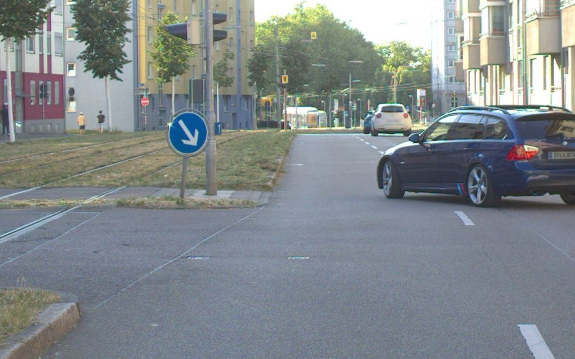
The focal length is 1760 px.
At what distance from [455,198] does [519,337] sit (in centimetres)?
1591

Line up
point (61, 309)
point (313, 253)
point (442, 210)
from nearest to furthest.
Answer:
1. point (61, 309)
2. point (313, 253)
3. point (442, 210)

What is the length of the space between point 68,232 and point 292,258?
3855mm

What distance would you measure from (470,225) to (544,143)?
3334 millimetres

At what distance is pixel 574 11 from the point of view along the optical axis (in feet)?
206

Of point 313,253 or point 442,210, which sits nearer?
point 313,253

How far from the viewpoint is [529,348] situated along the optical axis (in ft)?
35.2

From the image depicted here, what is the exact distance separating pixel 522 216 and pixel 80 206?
239 inches

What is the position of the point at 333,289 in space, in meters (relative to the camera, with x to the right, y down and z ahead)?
(0.36, 0.86, 13.88)

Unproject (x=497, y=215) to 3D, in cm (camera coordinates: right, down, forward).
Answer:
(276, 47, 2302)

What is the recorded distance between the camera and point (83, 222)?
21060 mm

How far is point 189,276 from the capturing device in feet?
48.3

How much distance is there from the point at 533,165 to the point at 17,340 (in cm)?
1493

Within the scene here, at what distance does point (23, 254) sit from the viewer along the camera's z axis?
16.7 meters

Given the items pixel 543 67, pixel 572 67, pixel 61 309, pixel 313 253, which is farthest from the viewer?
pixel 543 67

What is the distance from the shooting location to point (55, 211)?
22960 millimetres

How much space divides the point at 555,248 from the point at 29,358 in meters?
9.15

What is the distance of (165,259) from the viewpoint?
1635cm

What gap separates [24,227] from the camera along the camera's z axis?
20333mm

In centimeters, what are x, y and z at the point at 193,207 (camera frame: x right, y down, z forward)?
(-128, 37, 2405)

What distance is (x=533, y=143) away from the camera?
24.0 metres

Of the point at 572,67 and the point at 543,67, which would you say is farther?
the point at 543,67
